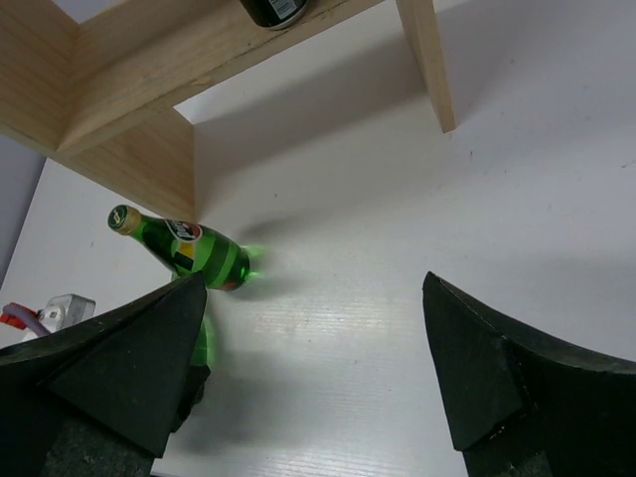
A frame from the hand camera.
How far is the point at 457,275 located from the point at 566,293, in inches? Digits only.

3.9

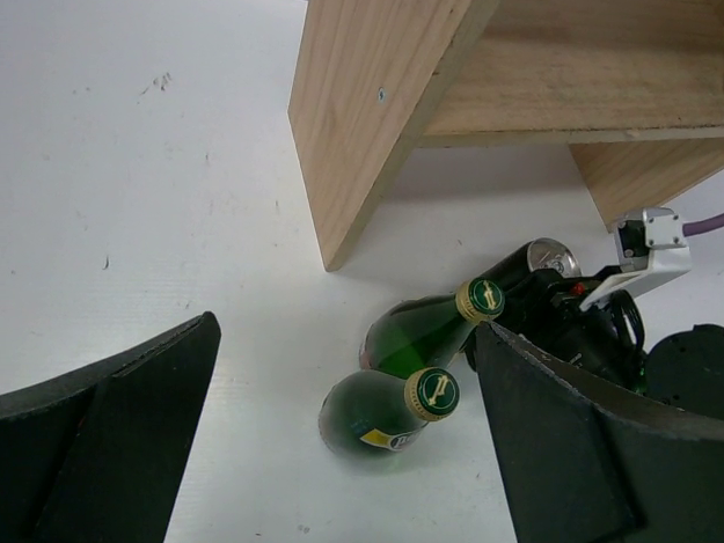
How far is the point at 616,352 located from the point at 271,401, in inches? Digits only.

10.7

